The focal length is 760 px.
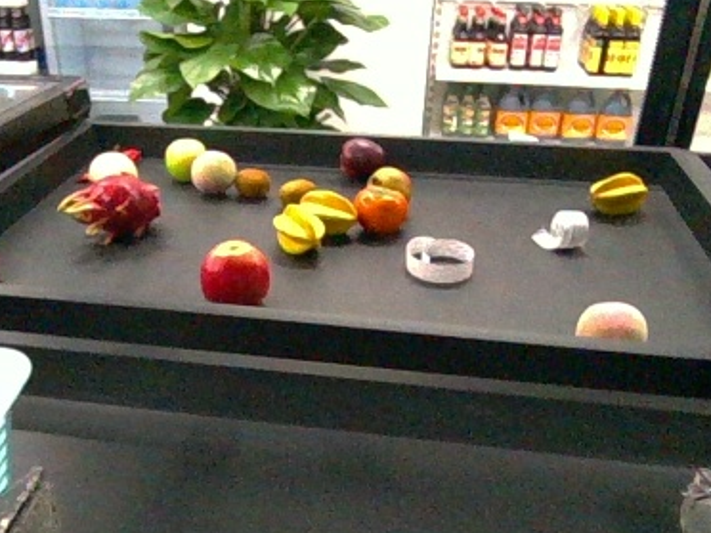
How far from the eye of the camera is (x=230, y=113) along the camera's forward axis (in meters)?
2.01

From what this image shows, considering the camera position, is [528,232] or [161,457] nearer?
[161,457]

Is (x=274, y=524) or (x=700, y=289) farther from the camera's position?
(x=700, y=289)

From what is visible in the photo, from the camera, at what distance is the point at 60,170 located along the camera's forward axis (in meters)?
1.38

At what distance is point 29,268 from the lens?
1.08 metres

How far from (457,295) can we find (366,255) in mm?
169

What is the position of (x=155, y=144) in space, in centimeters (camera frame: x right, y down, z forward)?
(-40.1, -24.5, 151.4)

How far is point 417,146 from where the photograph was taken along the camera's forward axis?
1421mm

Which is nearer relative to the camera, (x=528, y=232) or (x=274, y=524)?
(x=274, y=524)

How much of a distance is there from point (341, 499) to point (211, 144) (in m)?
0.95

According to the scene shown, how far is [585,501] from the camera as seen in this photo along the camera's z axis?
70.9 cm

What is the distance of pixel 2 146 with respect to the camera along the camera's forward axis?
127.7cm

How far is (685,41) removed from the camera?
161.8 cm

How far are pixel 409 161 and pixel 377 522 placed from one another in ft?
2.86

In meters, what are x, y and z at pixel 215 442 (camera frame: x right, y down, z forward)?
(-0.143, 0.179, 0.757)

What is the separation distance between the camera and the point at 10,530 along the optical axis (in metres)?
0.08

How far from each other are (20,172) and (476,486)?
95.0 centimetres

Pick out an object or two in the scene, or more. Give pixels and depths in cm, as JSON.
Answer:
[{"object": "mango", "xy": [331, 203], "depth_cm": 117.3}]
